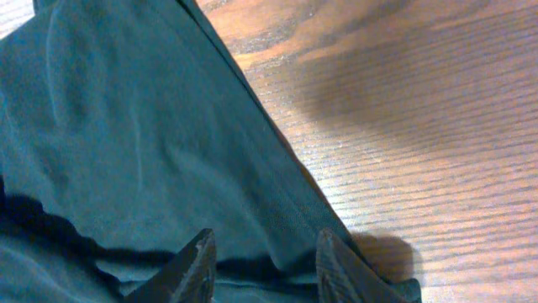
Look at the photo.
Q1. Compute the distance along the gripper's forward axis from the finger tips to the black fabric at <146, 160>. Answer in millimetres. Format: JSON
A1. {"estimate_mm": 109}

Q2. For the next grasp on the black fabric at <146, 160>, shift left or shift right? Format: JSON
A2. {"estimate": "left"}

